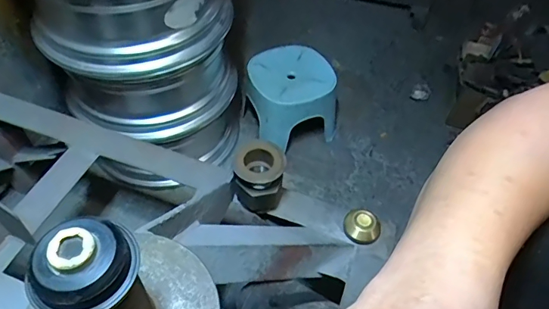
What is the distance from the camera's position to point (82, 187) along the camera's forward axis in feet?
3.49

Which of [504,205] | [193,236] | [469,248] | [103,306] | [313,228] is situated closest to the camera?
[469,248]

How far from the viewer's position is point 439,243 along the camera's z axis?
0.20m

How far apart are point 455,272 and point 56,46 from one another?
0.84 metres

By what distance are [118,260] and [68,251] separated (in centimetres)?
2.7

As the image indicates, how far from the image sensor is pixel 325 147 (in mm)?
1186

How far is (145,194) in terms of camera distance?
1088 millimetres

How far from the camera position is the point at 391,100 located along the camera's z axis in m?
1.30

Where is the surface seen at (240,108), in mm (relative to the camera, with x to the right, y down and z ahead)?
(-99, -131, 1233)

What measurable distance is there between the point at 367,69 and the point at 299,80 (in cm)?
36.0

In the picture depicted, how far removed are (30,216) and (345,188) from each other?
716mm

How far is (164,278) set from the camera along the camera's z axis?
354 millimetres

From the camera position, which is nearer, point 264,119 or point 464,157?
point 464,157

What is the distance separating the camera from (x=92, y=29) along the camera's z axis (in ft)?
2.69

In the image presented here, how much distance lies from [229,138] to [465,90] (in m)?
0.65

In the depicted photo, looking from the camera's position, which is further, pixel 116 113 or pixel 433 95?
pixel 433 95

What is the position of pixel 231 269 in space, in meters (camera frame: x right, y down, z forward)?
(-0.062, 0.164, 0.614)

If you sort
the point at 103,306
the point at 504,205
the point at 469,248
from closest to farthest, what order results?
the point at 469,248, the point at 504,205, the point at 103,306

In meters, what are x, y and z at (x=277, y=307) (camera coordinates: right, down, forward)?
(0.004, 0.229, 0.643)

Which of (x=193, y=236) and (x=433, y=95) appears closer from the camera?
(x=193, y=236)

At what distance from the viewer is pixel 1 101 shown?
86.7 centimetres

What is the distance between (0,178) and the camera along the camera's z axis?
3.307 feet

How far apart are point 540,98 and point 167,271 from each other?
30.3 cm
